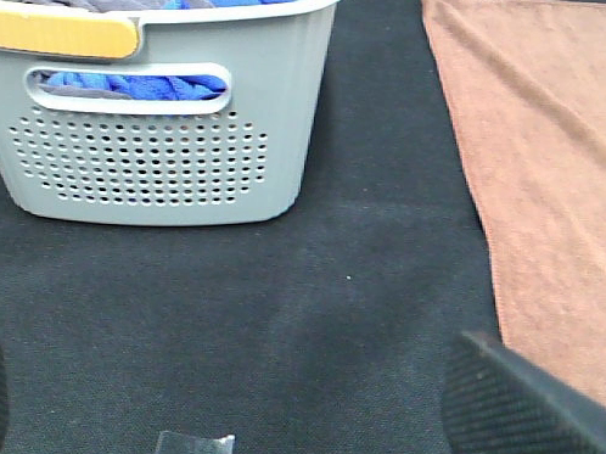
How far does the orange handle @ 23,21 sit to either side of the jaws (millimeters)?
left by 108 millimeters
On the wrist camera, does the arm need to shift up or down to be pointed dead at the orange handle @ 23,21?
up
